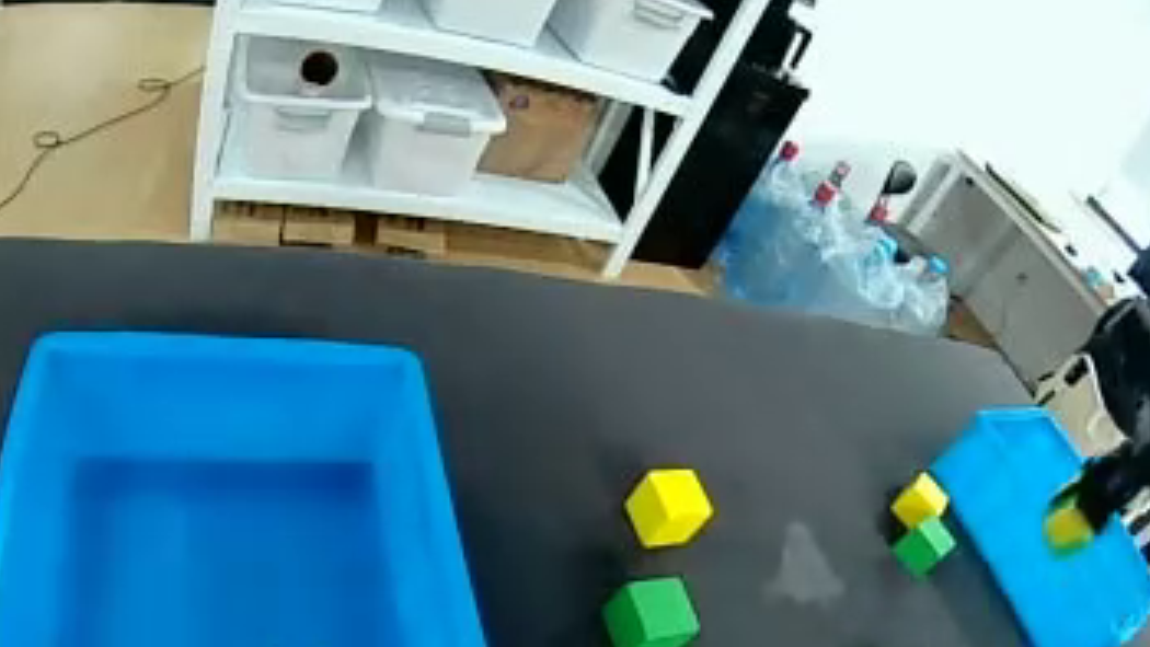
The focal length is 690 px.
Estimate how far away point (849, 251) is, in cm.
179.3
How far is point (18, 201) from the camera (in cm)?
120.9
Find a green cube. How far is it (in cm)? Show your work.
Position in the image: (648, 615)
Endpoints: (608, 632), (692, 604)
Size in pixels = √((692 - 608)² + (632 - 604)²) = 89 px
True size ≈ 4.1 cm
Depth = focal length × true size / size in pixels = 690 × 4.1 / 89 = 31.8 cm
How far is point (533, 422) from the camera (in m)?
0.398
